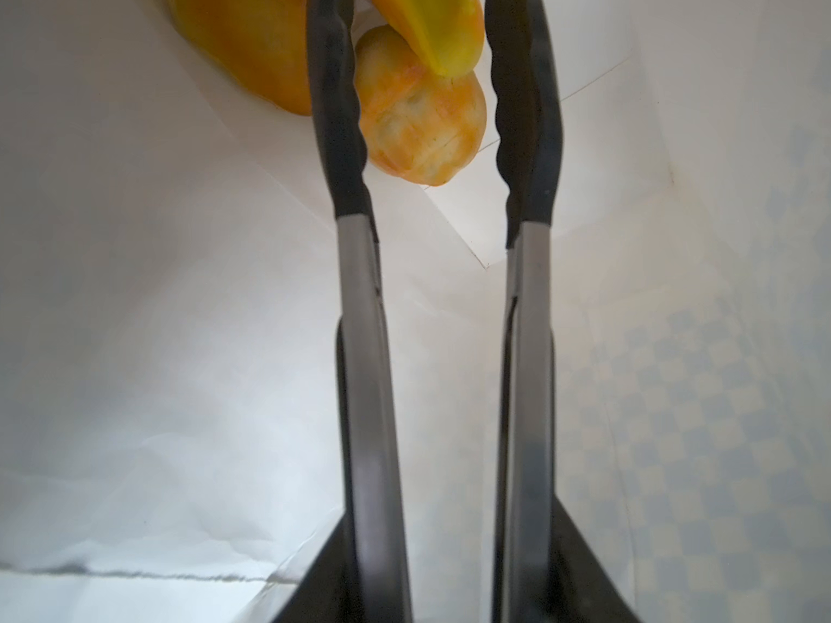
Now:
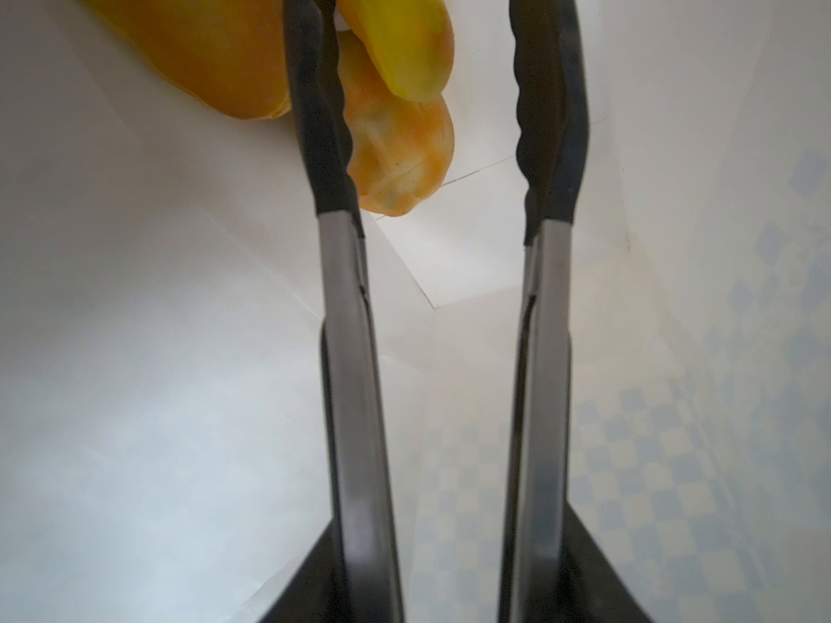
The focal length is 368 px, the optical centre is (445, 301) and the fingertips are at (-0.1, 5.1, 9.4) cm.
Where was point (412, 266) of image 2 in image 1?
[460, 229]
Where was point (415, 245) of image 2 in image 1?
[461, 209]
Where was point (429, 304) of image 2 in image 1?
[479, 265]
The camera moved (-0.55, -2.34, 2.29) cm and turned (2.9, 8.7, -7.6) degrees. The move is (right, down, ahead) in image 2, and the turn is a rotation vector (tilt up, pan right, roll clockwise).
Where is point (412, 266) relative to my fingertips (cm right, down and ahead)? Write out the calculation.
In image 1: (460, 229)
Lens distortion: small, but non-square pixels can throw off triangulation
Estimated depth ~ 28.1 cm
Right of the camera ~ -2.6 cm
Down from the camera ~ -2.5 cm
Offset = (right, down, depth) - fingertips = (-2.6, -2.5, 28.1) - (-0.1, 5.1, 9.4) = (-2.5, -7.6, 18.7) cm
Would closing now pinch that exact spot? no
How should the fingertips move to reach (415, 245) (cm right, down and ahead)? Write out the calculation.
In image 1: (461, 209)
Lens distortion: small, but non-square pixels can throw off triangulation
Estimated depth ~ 27.7 cm
Right of the camera ~ -2.3 cm
Down from the camera ~ -4.0 cm
Offset = (right, down, depth) - fingertips = (-2.3, -4.0, 27.7) - (-0.1, 5.1, 9.4) = (-2.2, -9.1, 18.3) cm
Would closing now pinch that exact spot? no
